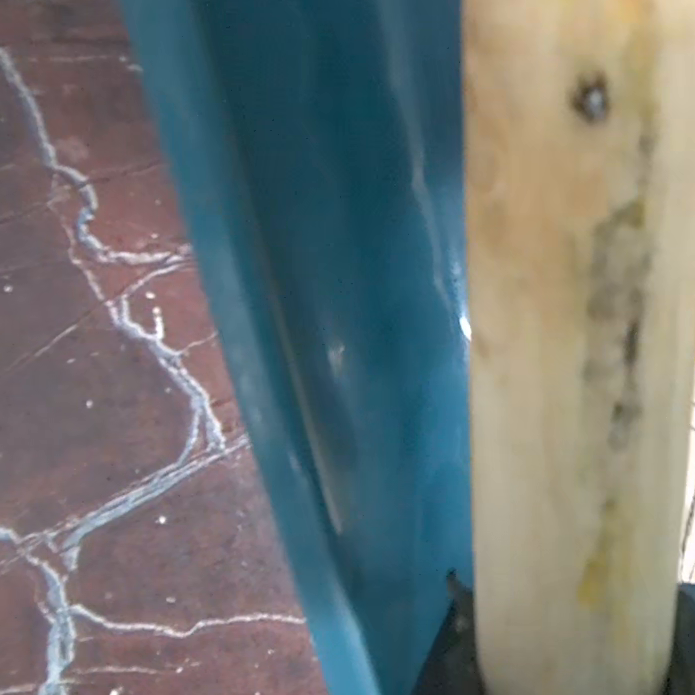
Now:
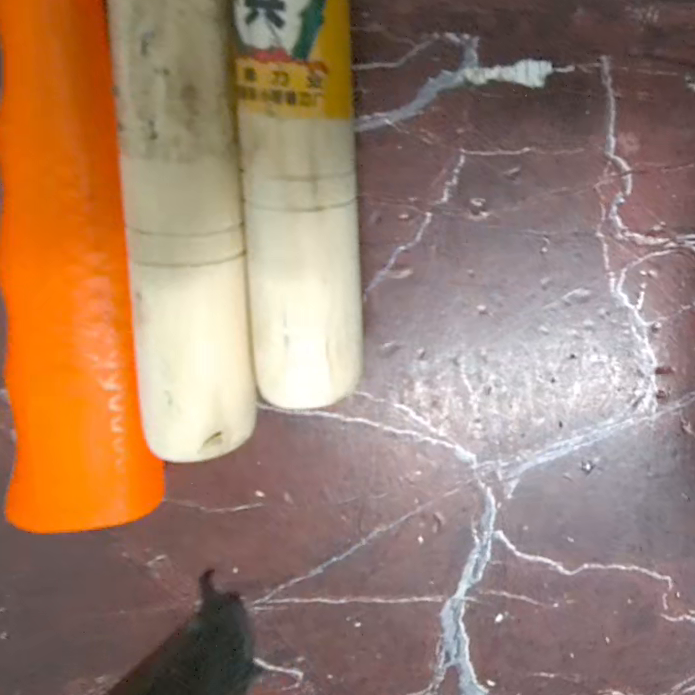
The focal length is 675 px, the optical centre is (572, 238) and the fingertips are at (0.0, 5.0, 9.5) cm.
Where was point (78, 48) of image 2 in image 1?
out of view
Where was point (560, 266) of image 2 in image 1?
[37, 305]
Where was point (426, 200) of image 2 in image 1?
out of view
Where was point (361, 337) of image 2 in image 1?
out of view
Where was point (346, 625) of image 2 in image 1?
out of view
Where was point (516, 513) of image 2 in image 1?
[90, 583]
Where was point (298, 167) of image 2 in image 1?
out of view
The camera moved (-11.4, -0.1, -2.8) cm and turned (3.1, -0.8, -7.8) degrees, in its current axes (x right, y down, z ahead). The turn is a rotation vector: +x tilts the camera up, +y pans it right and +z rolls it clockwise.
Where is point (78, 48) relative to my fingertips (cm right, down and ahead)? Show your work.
Same point in image 1: out of view, so can't triangulate
Estimated depth: about 13.7 cm
Right of the camera: about -10.1 cm
Down from the camera: about -3.6 cm
Offset = (right, down, depth) - fingertips = (-10.1, -3.6, 13.7) - (0.0, 5.0, 9.5) = (-10.1, -8.6, 4.2) cm
Between the fingers? no
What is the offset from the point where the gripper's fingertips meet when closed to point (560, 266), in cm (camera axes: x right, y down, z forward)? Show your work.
Same point in image 1: (37, 305)
Lens distortion: small
With the camera's turn undone = (37, 305) rotated by (-3.1, 0.8, 7.8) degrees = (44, 269)
Parallax in x = 44 - 560 = -516 px
Pixels from centre = 44 - 572 = -528 px
Depth = (focal length * move right - pixels from centre * move ahead) / parallax = (675 * (-11.4) - (-528) * (-2.8)) / (-516) = (-7695 - 1478.4) / (-516) = -9173.4 / (-516) = 17.8 cm
Right of the camera = (x - centre x) * depth / focal length = (560 - 572) * 17.8 / 675 = -0.3 cm
Down from the camera = (y - centre y) * depth / focal length = (266 - 238) * 17.8 / 675 = 0.7 cm
Offset = (right, down, depth) - fingertips = (-0.3, 0.7, 17.8) - (0.0, 5.0, 9.5) = (-0.3, -4.3, 8.3) cm
Between the fingers? no
